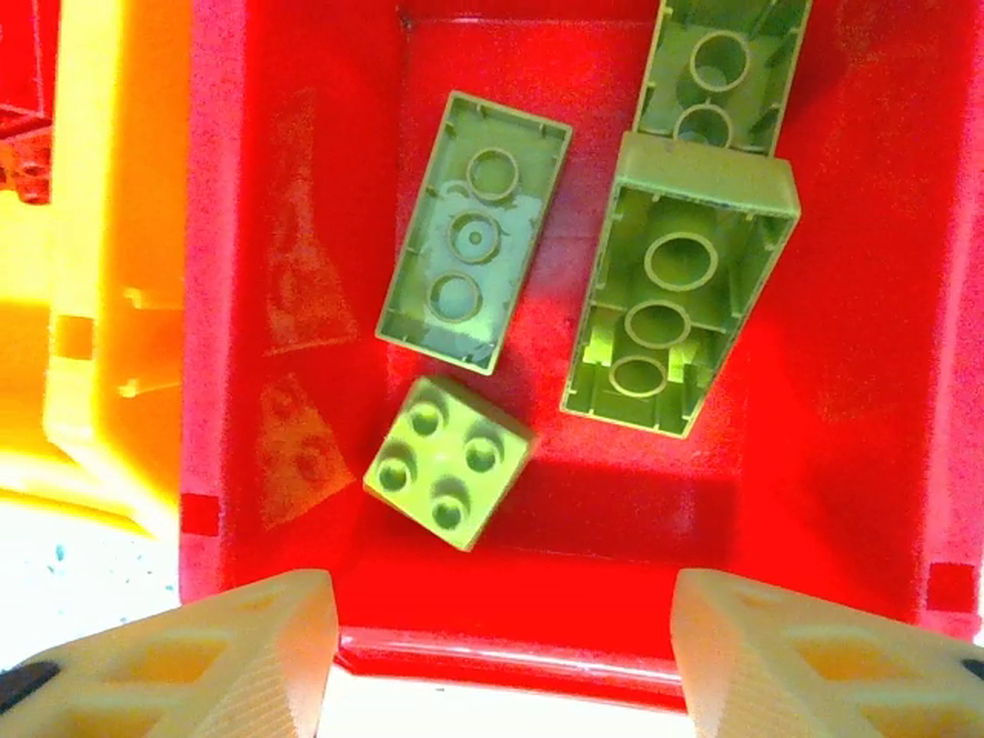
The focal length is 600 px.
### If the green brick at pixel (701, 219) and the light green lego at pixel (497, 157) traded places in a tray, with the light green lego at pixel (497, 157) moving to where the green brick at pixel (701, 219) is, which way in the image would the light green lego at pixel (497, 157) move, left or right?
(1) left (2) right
2

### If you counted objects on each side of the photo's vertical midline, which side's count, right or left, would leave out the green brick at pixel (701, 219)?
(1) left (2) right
1

